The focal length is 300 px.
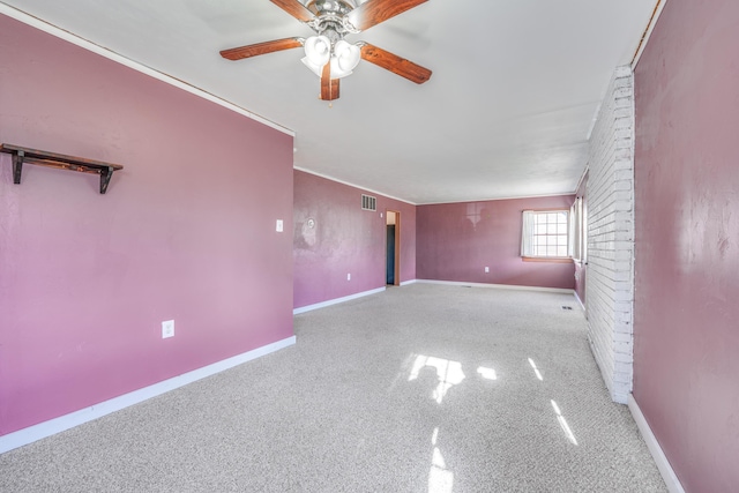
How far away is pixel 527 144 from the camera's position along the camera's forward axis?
3.41 metres

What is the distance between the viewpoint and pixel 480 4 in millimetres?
1428

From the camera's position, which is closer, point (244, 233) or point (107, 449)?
point (107, 449)

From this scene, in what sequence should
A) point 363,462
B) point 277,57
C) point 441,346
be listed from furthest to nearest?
point 441,346 → point 277,57 → point 363,462

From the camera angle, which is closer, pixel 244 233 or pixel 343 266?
pixel 244 233

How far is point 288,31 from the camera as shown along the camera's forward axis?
168 cm

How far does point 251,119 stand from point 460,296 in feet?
16.5

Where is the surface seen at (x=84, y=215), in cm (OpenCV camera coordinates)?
(-169, -19, 178)

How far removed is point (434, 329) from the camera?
3.74 m

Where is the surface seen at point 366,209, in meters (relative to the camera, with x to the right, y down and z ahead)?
(-0.06, -0.77, 6.26)

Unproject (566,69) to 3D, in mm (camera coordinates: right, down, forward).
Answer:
(1306, -1172, 1981)

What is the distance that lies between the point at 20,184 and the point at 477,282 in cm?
764

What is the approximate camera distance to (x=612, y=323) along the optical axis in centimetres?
202

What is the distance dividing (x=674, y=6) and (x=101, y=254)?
3.26 m

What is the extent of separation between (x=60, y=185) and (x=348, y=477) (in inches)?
86.7

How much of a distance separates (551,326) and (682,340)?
9.75 feet

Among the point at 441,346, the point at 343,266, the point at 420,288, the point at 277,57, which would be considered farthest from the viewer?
the point at 420,288

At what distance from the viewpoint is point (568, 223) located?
21.2 ft

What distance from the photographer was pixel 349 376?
2.41 metres

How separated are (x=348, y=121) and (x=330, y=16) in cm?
147

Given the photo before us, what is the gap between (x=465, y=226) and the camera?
768cm

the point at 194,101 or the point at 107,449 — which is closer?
the point at 107,449

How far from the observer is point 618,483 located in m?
1.33
